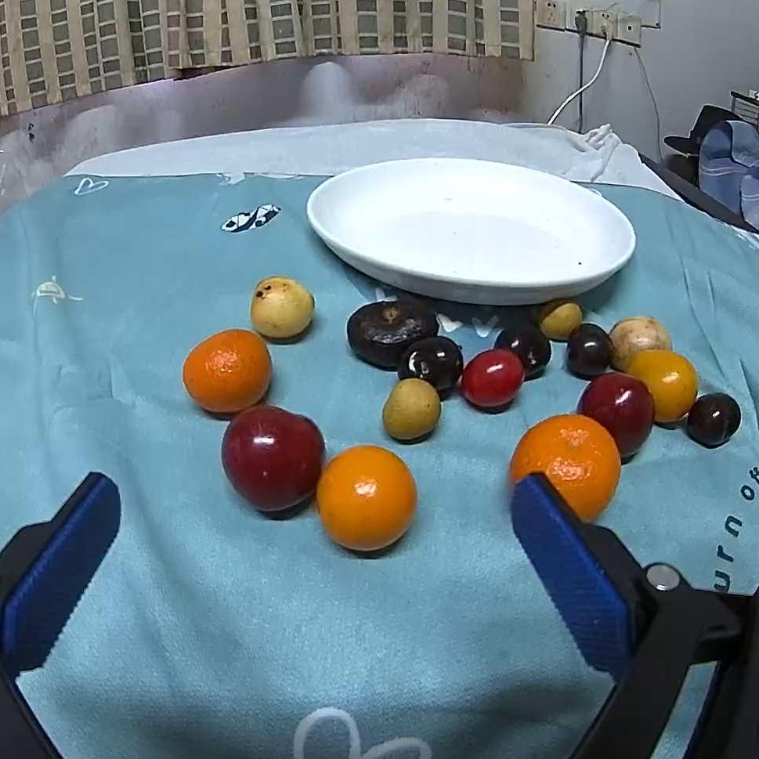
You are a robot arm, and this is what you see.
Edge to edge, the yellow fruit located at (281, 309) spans 3.6 centimeters.
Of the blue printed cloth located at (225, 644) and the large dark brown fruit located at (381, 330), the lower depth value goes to the blue printed cloth.
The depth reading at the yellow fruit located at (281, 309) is 26.6 centimeters.
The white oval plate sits 37.2 centimeters from the camera.
